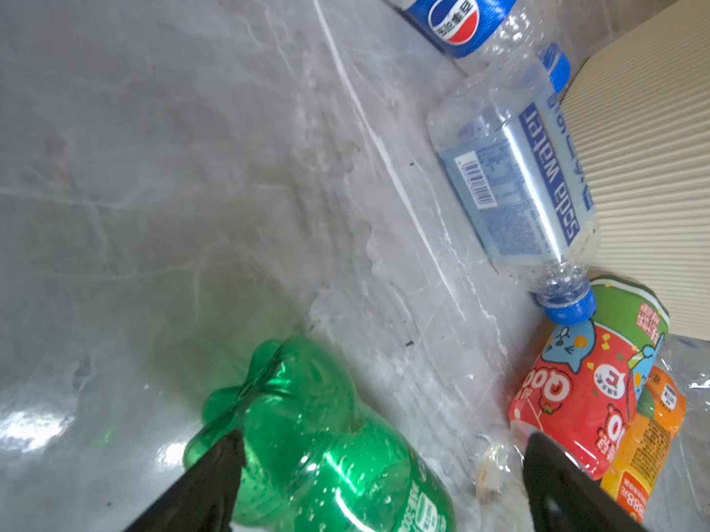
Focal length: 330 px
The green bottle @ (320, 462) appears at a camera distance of 117 mm.
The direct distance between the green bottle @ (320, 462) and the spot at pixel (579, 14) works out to 377 mm.
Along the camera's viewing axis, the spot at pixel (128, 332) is 140 mm out.
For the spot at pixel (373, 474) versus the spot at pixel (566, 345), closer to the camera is the spot at pixel (373, 474).
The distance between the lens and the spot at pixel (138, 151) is 143 mm.
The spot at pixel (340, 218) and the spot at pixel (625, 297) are 198 mm apart.
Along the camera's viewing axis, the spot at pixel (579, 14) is 275 mm out.
